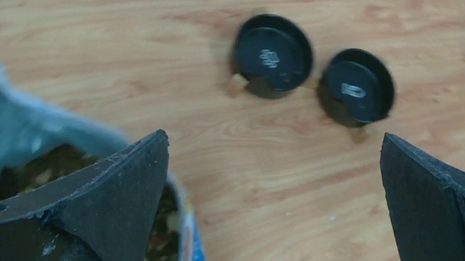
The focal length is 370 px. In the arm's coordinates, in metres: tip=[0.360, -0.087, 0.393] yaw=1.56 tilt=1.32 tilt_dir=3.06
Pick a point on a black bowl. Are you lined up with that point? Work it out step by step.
Black bowl: at (271, 59)
Where the gripper would land if lowered straight down: (190, 221)
Error right in the image ≈ 0.097 m
Error up in the image ≈ 0.243 m
Image right, in the arm's axes = (cos(yaw), sin(yaw)) = (cos(1.56), sin(1.56)) = (0.011, 1.000)
Image up, in the arm's axes = (-sin(yaw), cos(yaw)) = (-1.000, 0.011)
Move = error right · image right + error up · image up = 0.097 · (0.011, 1.000) + 0.243 · (-1.000, 0.011) = (-0.242, 0.100) m
Goal = tip + move = (0.360, -0.087) + (-0.242, 0.100) = (0.118, 0.013) m
Distance to move = √((-0.242)² + 0.100²) = 0.262 m
Lined up (within 0.02 m)? 0.262 ≥ 0.02, so no
